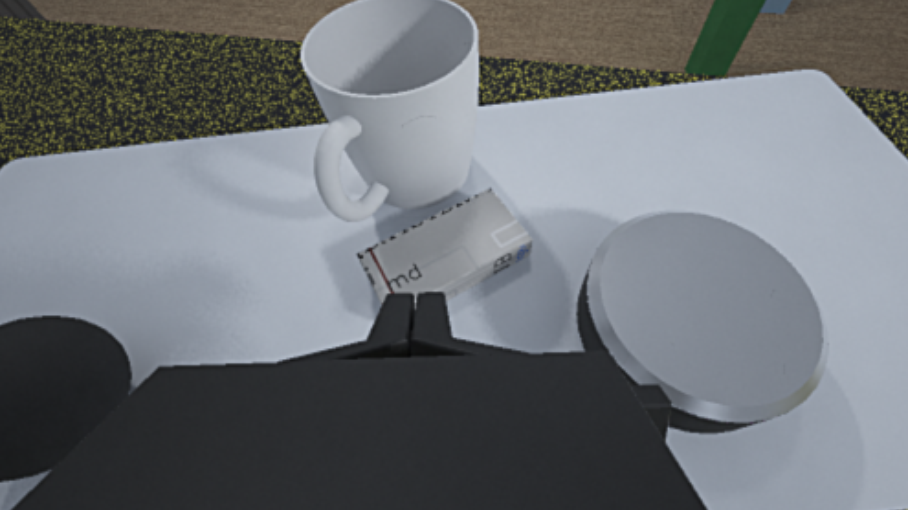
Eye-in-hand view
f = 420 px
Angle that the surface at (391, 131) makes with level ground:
88 deg
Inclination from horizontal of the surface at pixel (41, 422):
63 deg
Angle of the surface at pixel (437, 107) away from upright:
1 deg
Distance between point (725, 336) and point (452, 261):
11.0 cm
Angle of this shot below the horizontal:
60 deg
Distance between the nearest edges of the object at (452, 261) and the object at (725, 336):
2.8 cm
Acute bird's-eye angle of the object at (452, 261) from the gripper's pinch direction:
27 deg
